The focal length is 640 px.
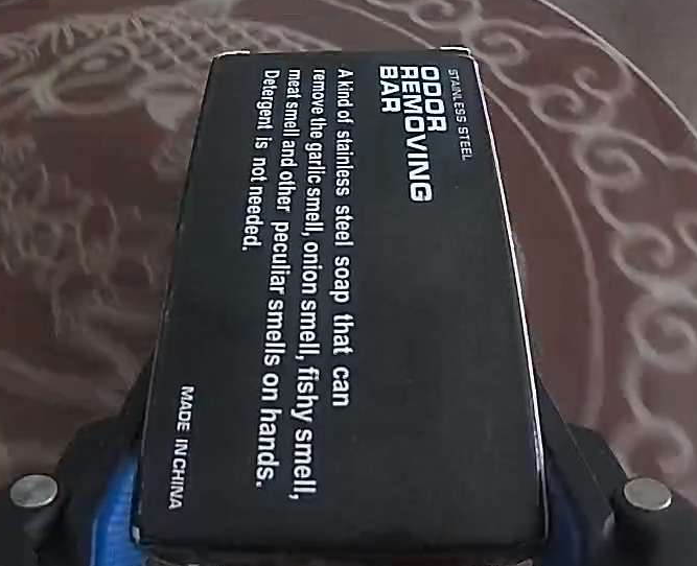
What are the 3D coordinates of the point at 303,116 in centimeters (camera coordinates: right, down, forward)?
(-0.9, -3.2, 11.9)

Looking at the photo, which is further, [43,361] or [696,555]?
[43,361]

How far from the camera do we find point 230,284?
0.102 metres

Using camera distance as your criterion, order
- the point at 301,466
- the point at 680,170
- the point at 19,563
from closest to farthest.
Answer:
the point at 19,563
the point at 301,466
the point at 680,170

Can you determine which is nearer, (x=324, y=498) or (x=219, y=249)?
(x=324, y=498)

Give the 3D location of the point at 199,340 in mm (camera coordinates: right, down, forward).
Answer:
(-23, 9, 97)

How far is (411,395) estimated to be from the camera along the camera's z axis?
0.093 meters

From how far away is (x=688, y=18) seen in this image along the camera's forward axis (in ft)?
0.666

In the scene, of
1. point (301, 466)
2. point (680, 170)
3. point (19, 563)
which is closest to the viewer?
point (19, 563)

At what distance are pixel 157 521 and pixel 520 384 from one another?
56mm

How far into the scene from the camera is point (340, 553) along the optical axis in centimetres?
8.3

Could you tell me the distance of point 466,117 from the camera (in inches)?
4.75

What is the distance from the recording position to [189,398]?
92 mm

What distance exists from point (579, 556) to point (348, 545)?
0.030 meters

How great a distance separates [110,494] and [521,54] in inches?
6.61

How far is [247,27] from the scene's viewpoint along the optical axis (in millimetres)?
188

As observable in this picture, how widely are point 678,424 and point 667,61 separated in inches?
5.00

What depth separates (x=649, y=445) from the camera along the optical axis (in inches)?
4.84

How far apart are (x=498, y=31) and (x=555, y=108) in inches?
1.43

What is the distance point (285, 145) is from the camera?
0.115 meters

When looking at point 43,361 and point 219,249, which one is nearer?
point 219,249

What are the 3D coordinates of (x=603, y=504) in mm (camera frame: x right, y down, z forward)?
(35, 31, 80)
